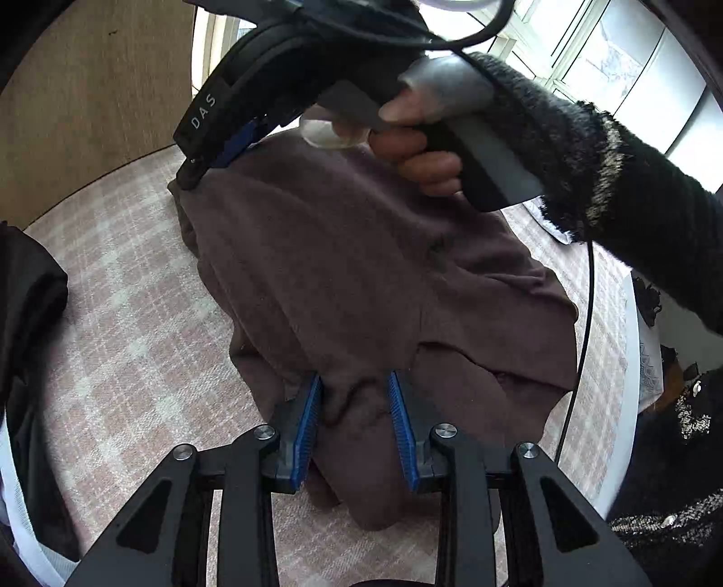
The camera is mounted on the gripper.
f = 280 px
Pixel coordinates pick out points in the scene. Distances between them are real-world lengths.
Pixel (510, 458) from pixel (240, 286), distance? -> 13.1 centimeters
What is the depth value of pixel (383, 346)? -> 13.1 centimeters
At what distance from the camera does pixel (282, 158) appear? -> 15.6 centimeters
So how far away from us is pixel (228, 177) in this picture? -> 14.5 centimeters
